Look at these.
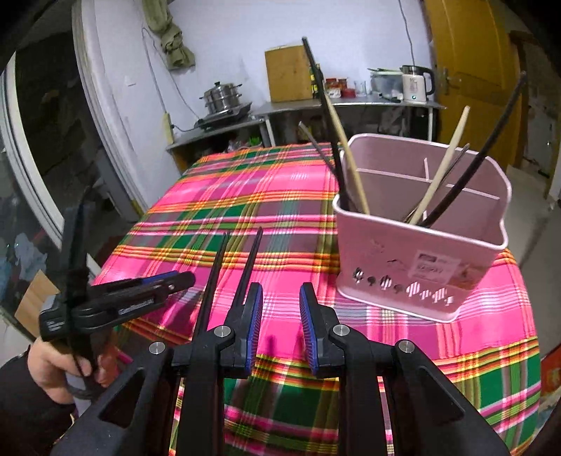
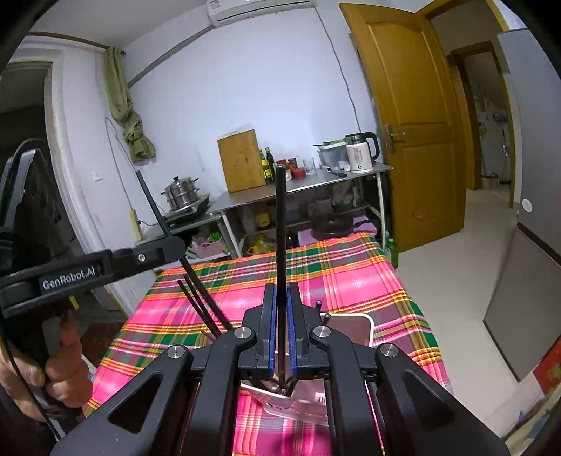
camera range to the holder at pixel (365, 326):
20.5 centimetres.
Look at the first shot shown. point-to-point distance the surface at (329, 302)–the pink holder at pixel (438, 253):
12.6 centimetres.
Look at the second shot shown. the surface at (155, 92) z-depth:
131.5 centimetres.
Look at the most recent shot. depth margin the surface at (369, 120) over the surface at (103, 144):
36.3 centimetres.
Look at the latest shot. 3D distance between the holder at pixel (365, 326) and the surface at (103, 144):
178.5 centimetres.
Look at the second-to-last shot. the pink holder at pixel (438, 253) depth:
12.3 centimetres.
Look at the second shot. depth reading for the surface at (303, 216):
164.7 centimetres.
